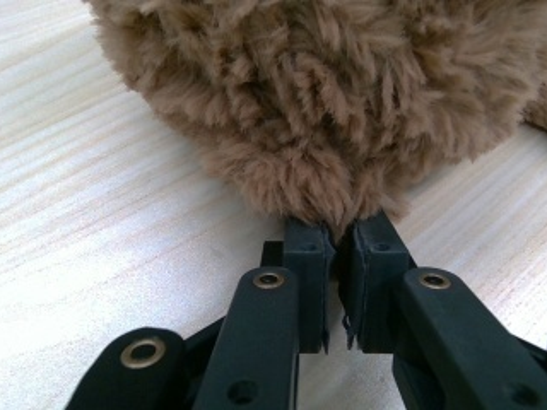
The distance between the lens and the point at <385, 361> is 9.9 centimeters.
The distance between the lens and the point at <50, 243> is 11.8 centimeters.
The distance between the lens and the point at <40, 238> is 11.9 centimeters.
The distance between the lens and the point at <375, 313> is 7.4 centimeters.
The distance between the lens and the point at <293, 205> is 8.3 centimeters.
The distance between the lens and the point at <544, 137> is 14.0 centimeters.
